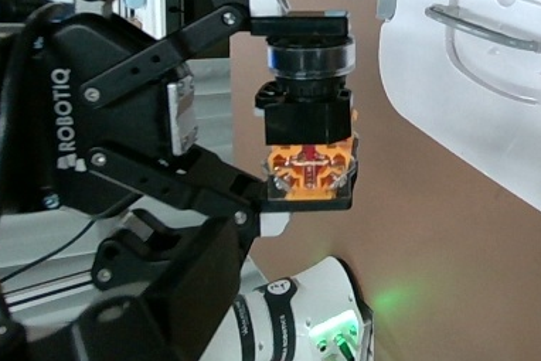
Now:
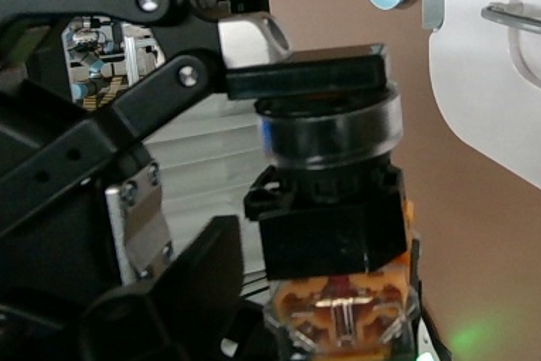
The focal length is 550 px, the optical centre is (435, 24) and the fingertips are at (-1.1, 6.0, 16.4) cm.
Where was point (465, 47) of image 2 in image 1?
[410, 37]
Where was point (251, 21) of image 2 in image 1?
out of view
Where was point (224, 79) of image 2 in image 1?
[249, 23]
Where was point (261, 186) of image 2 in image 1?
[264, 91]
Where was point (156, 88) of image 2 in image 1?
[209, 24]
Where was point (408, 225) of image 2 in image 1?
[353, 124]
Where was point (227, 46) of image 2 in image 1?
[253, 3]
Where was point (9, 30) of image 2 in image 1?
out of view
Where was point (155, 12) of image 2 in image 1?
out of view
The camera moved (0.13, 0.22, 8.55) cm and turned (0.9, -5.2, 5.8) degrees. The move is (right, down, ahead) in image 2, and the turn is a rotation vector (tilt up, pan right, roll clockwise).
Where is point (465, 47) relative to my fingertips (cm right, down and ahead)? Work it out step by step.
Same point in image 1: (410, 37)
Lens distortion: small
Corrected for the turn = (410, 37) rotated by (-0.9, 5.2, -5.8) degrees = (462, 46)
Parallax in x = 462 − 465 = -3 px, too small to triangulate
Estimated depth ≈ 41.4 cm
Right of the camera = (x − centre x) × depth ÷ focal length = (465 − 435) × 41.4 ÷ 550 = 2.3 cm
Down from the camera = (y − centre y) × depth ÷ focal length = (47 − 24) × 41.4 ÷ 550 = 1.7 cm
From the fingertips = (right, down, depth) − fingertips = (2.3, 1.7, 41.4) − (-1.1, 6.0, 16.4) = (3.4, -4.3, 25.0) cm
Between the fingers? no
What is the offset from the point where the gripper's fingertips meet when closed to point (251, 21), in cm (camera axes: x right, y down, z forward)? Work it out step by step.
Same point in image 1: out of view, so can't triangulate
Estimated depth ≈ 14.5 cm
Right of the camera = (x − centre x) × depth ÷ focal length = (251 − 435) × 14.5 ÷ 550 = -4.9 cm
Down from the camera = (y − centre y) × depth ÷ focal length = (21 − 24) × 14.5 ÷ 550 = -0.1 cm
From the fingertips = (right, down, depth) − fingertips = (-4.9, -0.1, 14.5) − (-1.1, 6.0, 16.4) = (-3.8, -6.1, -1.9) cm
Between the fingers? no
